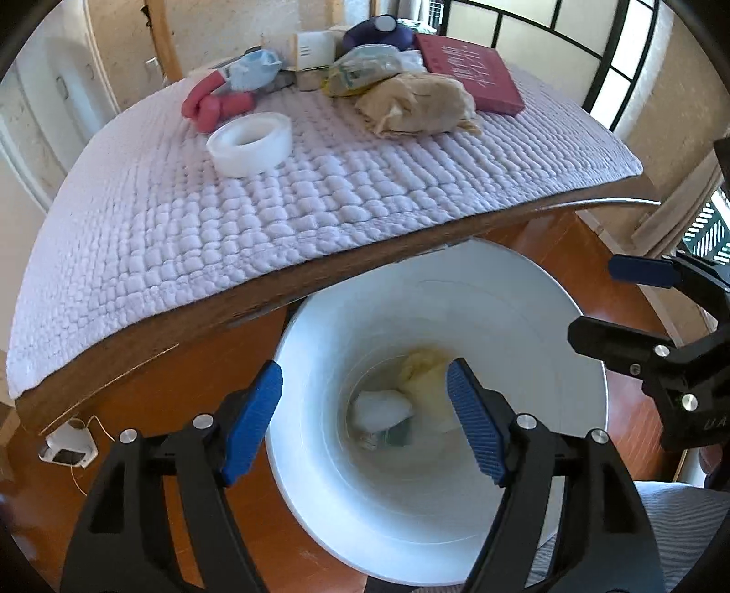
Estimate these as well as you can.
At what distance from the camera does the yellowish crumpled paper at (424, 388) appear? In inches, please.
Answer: About 13.7 in.
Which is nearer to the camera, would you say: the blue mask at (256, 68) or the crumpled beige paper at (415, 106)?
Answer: The crumpled beige paper.
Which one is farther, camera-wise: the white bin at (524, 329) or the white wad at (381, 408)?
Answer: The white wad.
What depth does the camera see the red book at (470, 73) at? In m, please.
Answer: About 0.157 m.
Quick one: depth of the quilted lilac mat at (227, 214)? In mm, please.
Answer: About 120 mm.
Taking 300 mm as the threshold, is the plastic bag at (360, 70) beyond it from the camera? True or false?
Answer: False.
